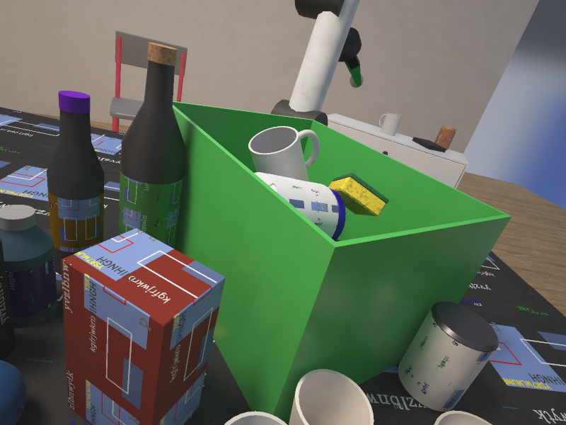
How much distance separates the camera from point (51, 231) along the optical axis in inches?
16.52

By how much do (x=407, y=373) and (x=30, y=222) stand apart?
1.471 ft

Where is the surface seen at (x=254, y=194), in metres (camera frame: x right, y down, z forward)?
(-0.027, -0.017, 0.310)

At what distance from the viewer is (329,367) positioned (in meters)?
0.33

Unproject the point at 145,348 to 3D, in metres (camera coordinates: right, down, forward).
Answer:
(-0.091, 0.089, 0.220)

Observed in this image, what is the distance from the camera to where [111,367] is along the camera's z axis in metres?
0.25

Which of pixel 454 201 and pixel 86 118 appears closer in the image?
pixel 86 118

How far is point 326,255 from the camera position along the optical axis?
0.24 m

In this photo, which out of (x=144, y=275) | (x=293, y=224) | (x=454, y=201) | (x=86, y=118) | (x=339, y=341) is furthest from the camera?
(x=454, y=201)

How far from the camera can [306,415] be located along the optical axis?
1.045ft

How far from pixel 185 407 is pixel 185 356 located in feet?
0.26

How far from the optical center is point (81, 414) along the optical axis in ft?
0.97

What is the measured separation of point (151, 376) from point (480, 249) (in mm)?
375

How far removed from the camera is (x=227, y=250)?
36.2 centimetres

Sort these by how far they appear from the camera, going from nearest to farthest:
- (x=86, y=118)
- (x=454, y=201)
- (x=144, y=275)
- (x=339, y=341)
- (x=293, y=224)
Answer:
1. (x=144, y=275)
2. (x=293, y=224)
3. (x=339, y=341)
4. (x=86, y=118)
5. (x=454, y=201)

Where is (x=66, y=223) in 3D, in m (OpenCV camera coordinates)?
(-0.263, 0.013, 0.406)

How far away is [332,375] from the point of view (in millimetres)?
305

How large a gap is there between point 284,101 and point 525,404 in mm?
695

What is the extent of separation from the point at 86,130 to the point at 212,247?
0.20 meters

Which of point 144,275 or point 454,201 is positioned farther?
point 454,201

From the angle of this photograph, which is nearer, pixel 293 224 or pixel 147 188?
pixel 293 224

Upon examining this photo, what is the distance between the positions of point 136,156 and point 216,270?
0.16 m

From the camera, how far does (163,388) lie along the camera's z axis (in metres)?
0.24
